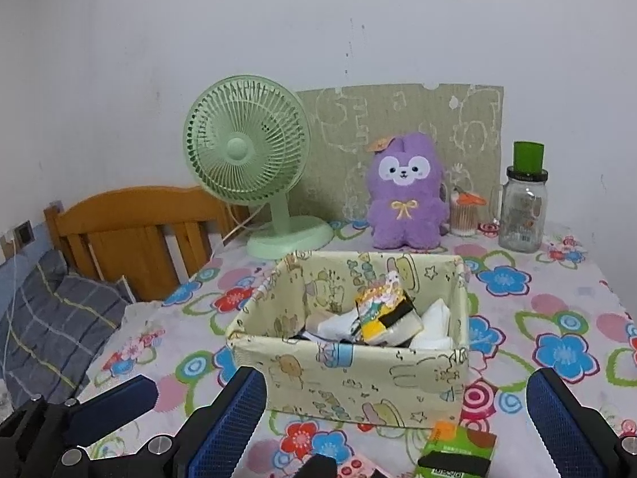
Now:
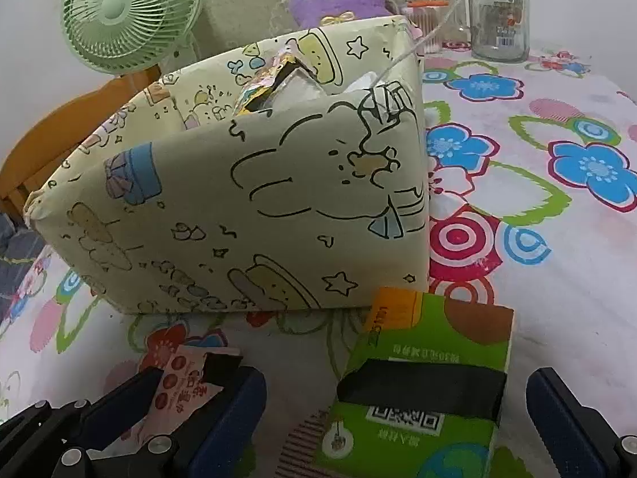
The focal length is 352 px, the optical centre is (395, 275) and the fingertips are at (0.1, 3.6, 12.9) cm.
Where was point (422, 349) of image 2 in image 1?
[456, 448]
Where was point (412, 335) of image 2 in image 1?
[452, 442]
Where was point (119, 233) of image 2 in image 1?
[308, 374]
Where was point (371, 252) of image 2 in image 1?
[438, 406]
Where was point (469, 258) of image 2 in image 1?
[479, 408]
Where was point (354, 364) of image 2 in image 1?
[425, 452]
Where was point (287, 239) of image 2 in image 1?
[402, 396]
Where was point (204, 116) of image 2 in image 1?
[322, 288]
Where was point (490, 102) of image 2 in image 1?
[505, 297]
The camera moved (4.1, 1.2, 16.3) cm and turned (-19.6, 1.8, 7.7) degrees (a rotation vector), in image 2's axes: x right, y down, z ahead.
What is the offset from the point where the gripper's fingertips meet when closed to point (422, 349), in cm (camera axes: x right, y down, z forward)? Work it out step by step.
In image 1: (456, 448)
Lens distortion: too large to triangulate
Estimated depth: about 11.5 cm
Right of the camera = (x - centre x) * depth / focal length = (422 - 395) * 11.5 / 352 = 0.9 cm
Down from the camera = (y - centre y) * depth / focal length = (349 - 275) * 11.5 / 352 = 2.4 cm
Offset = (right, down, depth) - fingertips = (0.9, 2.4, 11.5) - (0.1, 3.6, 12.9) = (0.8, -1.2, -1.4) cm
Between the fingers? maybe
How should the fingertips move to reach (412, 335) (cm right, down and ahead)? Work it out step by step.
In image 1: (452, 442)
Lens distortion: too large to triangulate
Estimated depth: about 11.9 cm
Right of the camera = (x - centre x) * depth / focal length = (412 - 395) * 11.9 / 352 = 0.6 cm
Down from the camera = (y - centre y) * depth / focal length = (335 - 275) * 11.9 / 352 = 2.0 cm
Offset = (right, down, depth) - fingertips = (0.6, 2.0, 11.9) - (0.1, 3.6, 12.9) = (0.5, -1.6, -1.0) cm
Between the fingers? no
